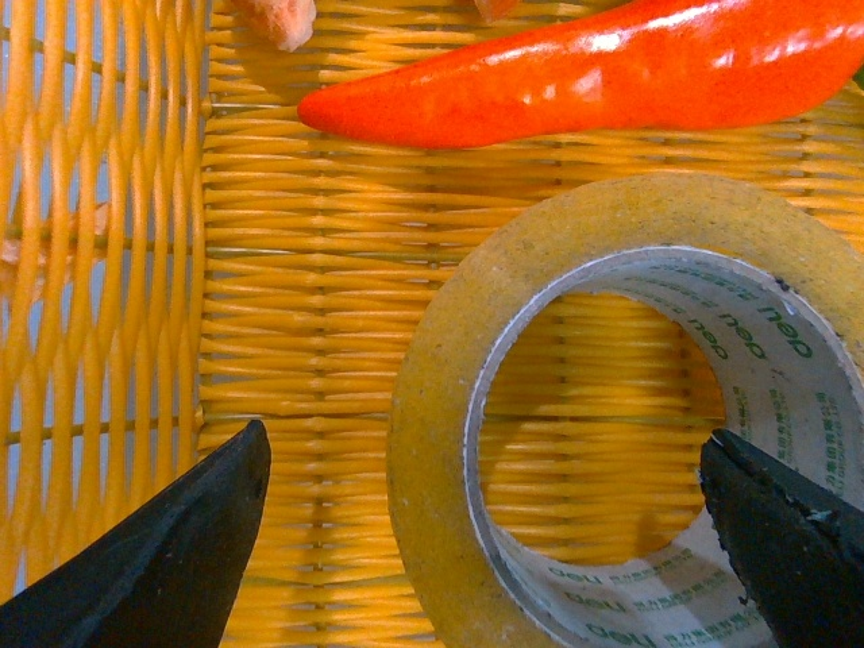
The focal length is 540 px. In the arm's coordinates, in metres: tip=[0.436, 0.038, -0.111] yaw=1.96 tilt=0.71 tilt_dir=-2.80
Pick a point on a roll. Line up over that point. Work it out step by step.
Roll: at (446, 405)
Spot straight below the gripper: (478, 444)
Gap right in the picture: about -0.007 m
Gap up in the picture: about 0.007 m
Picture right, in the arm's axes = (cos(yaw), sin(yaw)) = (cos(1.96), sin(1.96)) = (-0.379, 0.925)
Picture up, in the arm's axes = (-sin(yaw), cos(yaw)) = (-0.925, -0.379)
Move = gap right * picture right + gap up * picture up = -0.007 * (-0.379, 0.925) + 0.007 * (-0.925, -0.379) = (-0.004, -0.009) m
Goal = tip + move = (0.436, 0.038) + (-0.004, -0.009) = (0.432, 0.029) m
Length of the move = sqrt((-0.004)^2 + (-0.009)^2) = 0.010 m
Already lined up (within 0.02 m)? 0.010 < 0.02, so yes
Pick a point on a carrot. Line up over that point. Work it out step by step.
Carrot: at (581, 74)
Spot straight below the gripper: (478, 444)
Gap right in the picture: about 0.026 m
Gap up in the picture: about 0.088 m
Picture right, in the arm's axes = (cos(yaw), sin(yaw)) = (cos(1.96), sin(1.96)) = (-0.379, 0.925)
Picture up, in the arm's axes = (-sin(yaw), cos(yaw)) = (-0.925, -0.379)
Move = gap right * picture right + gap up * picture up = 0.026 * (-0.379, 0.925) + 0.088 * (-0.925, -0.379) = (-0.091, -0.009) m
Goal = tip + move = (0.436, 0.038) + (-0.091, -0.009) = (0.345, 0.029) m
Length of the move = sqrt((-0.091)^2 + (-0.009)^2) = 0.091 m
Already lined up (within 0.02 m)? 0.091 >= 0.02, so no
